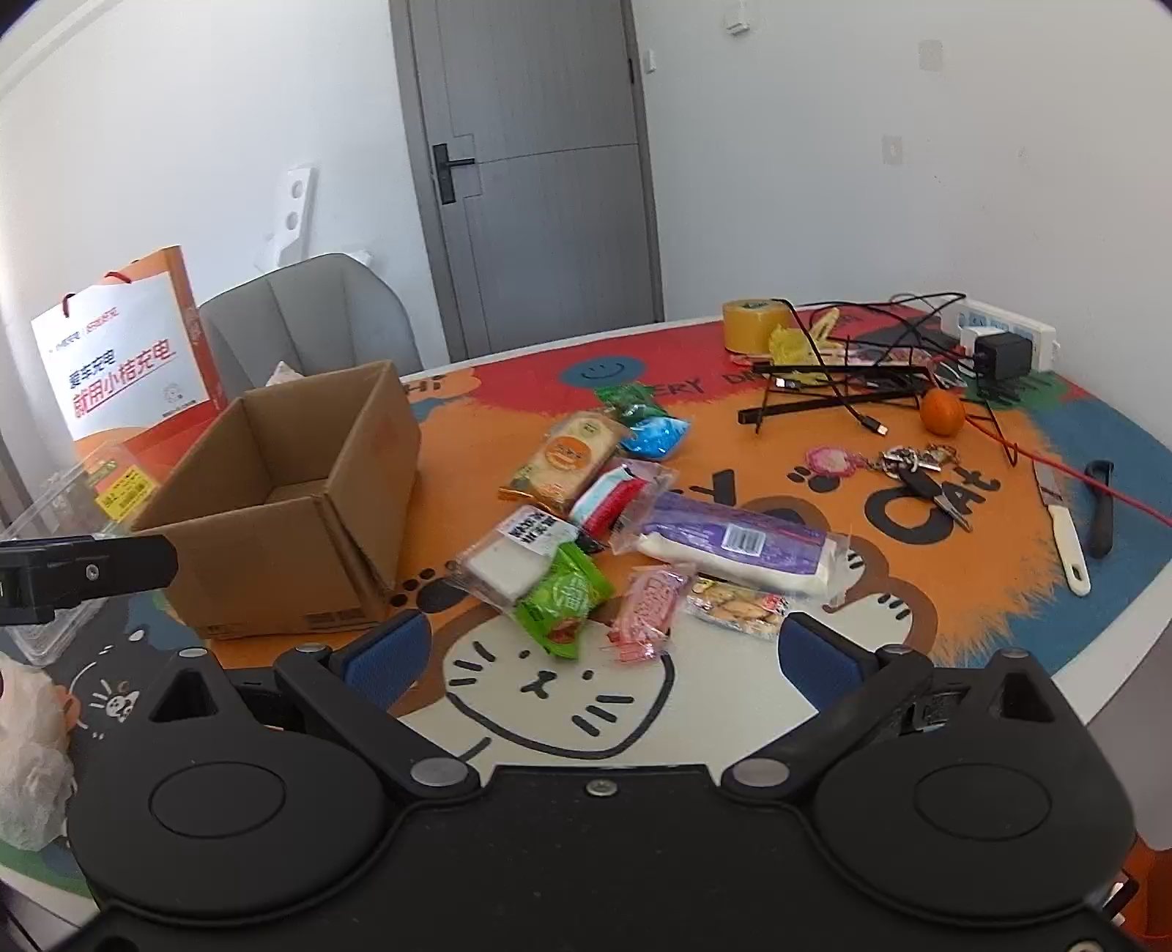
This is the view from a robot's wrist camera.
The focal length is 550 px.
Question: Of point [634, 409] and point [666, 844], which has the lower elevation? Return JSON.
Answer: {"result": "point [634, 409]"}

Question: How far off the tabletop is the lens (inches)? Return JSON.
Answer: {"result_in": 9}

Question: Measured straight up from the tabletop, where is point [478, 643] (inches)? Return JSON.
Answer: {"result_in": 0}

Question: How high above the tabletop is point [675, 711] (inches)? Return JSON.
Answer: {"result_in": 0}

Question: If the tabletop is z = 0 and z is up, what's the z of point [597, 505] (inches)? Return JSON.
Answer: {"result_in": 1}

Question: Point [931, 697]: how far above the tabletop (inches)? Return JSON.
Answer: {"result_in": 6}

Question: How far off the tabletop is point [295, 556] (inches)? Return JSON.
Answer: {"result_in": 3}

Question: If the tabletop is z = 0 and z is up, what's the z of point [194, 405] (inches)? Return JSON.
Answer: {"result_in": 3}

